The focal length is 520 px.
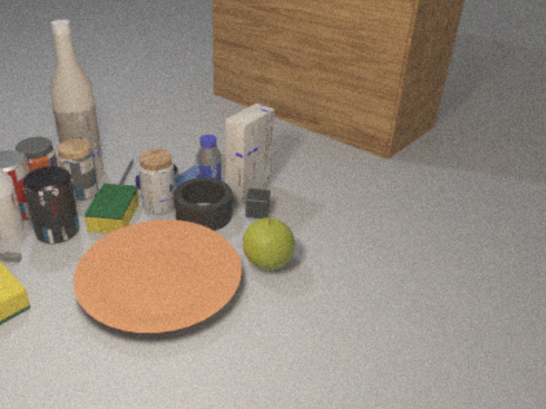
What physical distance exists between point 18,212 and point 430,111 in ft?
2.908

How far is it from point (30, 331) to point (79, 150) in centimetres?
33.6

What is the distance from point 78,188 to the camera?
0.918 m

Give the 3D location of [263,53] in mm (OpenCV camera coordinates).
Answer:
(-22, -353, 1214)

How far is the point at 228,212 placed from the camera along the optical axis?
893 millimetres

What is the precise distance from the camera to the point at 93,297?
0.721 meters

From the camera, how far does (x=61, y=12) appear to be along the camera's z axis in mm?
2035

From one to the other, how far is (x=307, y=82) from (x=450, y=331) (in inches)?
25.24

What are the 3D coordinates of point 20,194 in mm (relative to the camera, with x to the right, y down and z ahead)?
(-426, -16, 847)

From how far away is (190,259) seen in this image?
81.7 centimetres

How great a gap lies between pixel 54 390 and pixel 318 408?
1.026ft

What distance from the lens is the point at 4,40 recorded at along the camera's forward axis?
1708mm

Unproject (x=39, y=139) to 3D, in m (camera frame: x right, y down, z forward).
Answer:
(-0.431, -0.120, 0.928)

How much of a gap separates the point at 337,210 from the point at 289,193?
9.8 centimetres

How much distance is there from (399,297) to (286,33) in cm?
64.6

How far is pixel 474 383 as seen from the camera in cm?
66.7

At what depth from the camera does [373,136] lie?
1120mm

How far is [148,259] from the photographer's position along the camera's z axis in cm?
81.1
